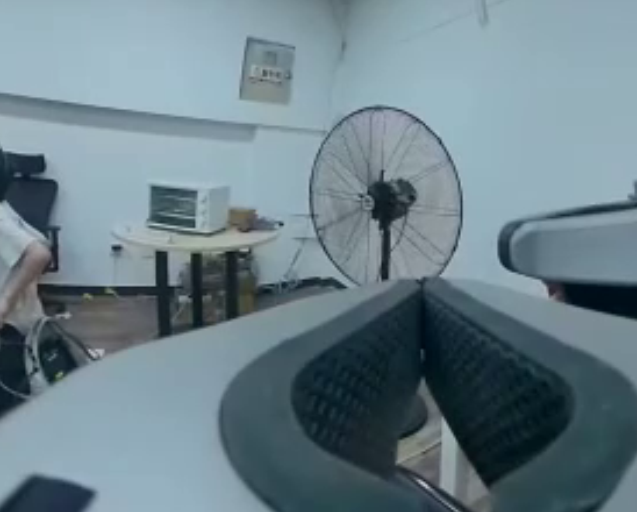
Which is nearer to the camera, would you say: the spot at pixel (184,133) or the spot at pixel (442,133)?
Answer: the spot at pixel (442,133)
Seen from the camera, which is farther off, the spot at pixel (396,64) or the spot at pixel (624,131)?
Answer: the spot at pixel (396,64)
Where along the depth axis is the spot at pixel (129,98), counting from the camera, in m?
Answer: 2.67 m
If I'm looking through this camera, how far away is the spot at pixel (500,194), in m?
Answer: 1.73 m
